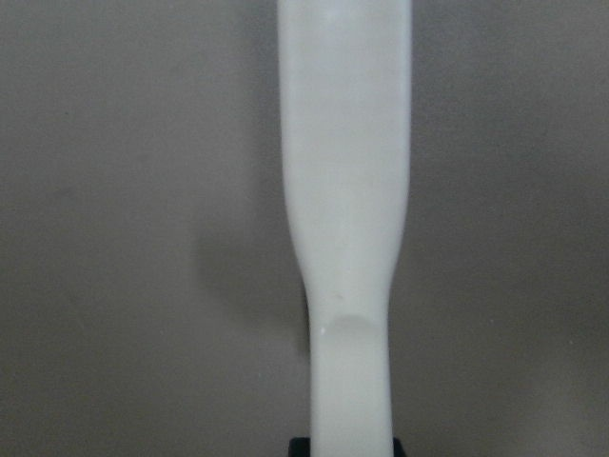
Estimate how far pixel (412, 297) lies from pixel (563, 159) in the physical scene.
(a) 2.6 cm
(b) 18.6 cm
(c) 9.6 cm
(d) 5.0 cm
c
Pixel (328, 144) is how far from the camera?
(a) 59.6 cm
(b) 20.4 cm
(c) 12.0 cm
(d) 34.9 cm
c
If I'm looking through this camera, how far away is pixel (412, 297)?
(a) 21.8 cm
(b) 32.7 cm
a
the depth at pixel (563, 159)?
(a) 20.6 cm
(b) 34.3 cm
a
